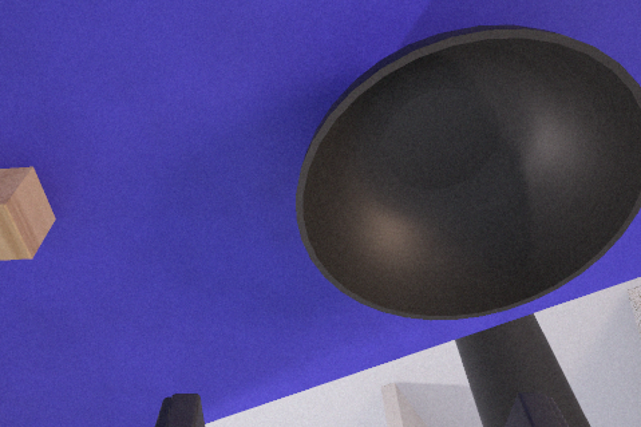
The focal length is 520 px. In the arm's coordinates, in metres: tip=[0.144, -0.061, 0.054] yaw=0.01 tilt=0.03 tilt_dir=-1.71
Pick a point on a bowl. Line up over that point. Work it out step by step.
Bowl: pixel (475, 172)
Where the gripper would land: (322, 135)
Offset right in the image ≈ 0.081 m
Offset up in the image ≈ -0.042 m
Image right, in the arm's axes = (cos(yaw), sin(yaw)) = (cos(0.01), sin(0.01)) = (1.000, 0.010)
Image up, in the arm's axes = (-sin(yaw), cos(yaw)) = (-0.010, 1.000)
Move = offset right × image right + offset up × image up = 0.081 × (1.000, 0.010) + (-0.042) × (-0.010, 1.000) = (0.081, -0.041) m
New position = tip + move = (0.144, -0.061) + (0.081, -0.041) = (0.225, -0.102) m
Distance to move = √(0.081² + (-0.041)²) = 0.091 m
Lined up before the move (within 0.02 m)? 0.091 ≥ 0.02, so no
